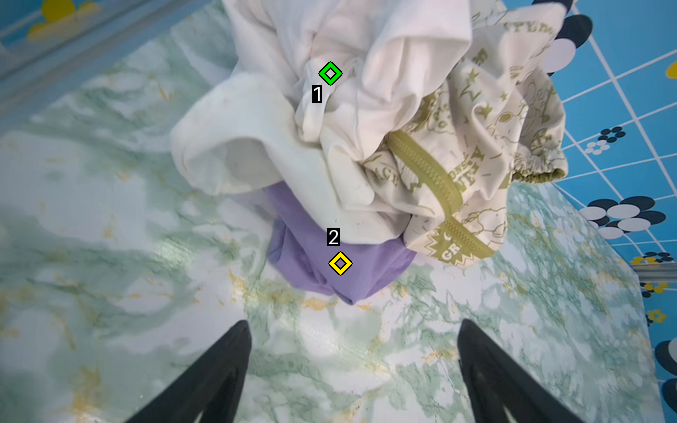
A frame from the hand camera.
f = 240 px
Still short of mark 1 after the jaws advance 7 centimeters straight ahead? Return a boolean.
True
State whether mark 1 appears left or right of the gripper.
Left
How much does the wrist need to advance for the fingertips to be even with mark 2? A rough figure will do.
Approximately 10 centimeters
